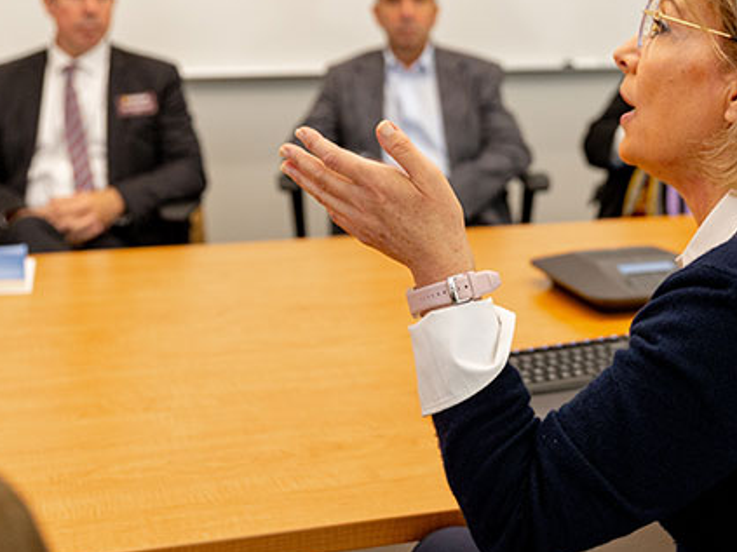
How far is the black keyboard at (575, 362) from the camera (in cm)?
160.0
